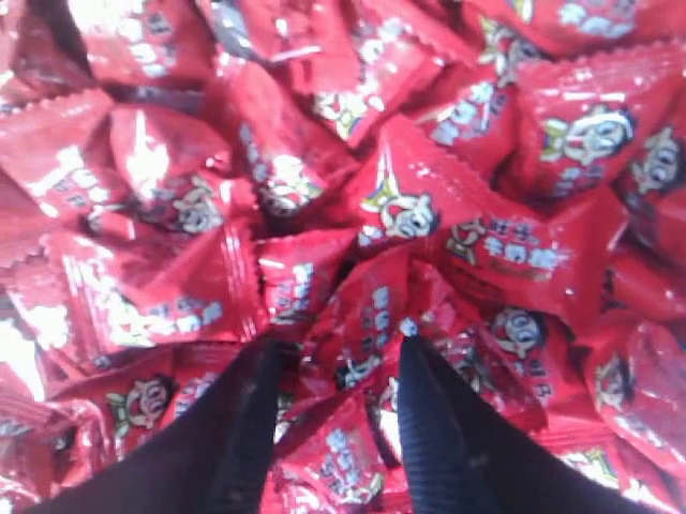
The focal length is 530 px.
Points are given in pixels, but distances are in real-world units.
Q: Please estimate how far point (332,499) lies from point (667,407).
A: about 7.6 cm
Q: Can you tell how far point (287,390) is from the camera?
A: about 12.0 cm
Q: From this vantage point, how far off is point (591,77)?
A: about 9.0 cm
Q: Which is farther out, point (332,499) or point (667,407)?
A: point (332,499)
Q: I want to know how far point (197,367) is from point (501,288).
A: about 7.1 cm
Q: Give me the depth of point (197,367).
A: about 12.4 cm
